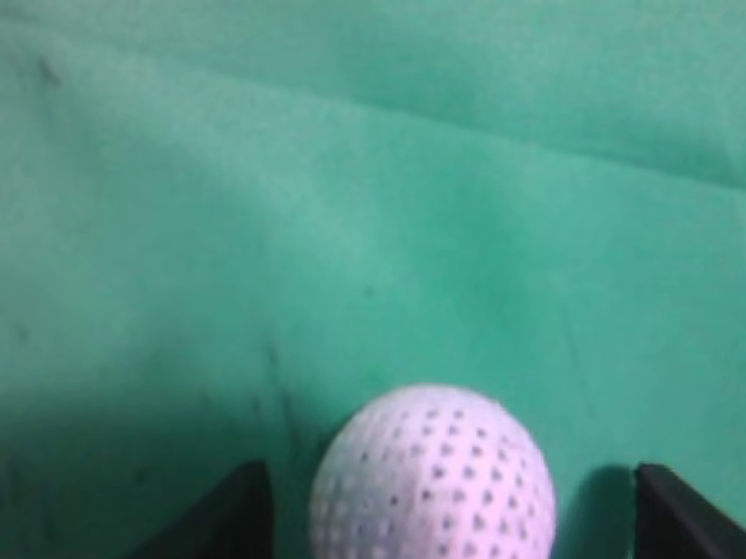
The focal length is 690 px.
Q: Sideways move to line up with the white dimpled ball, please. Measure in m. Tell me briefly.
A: For the white dimpled ball: 0.002 metres left.
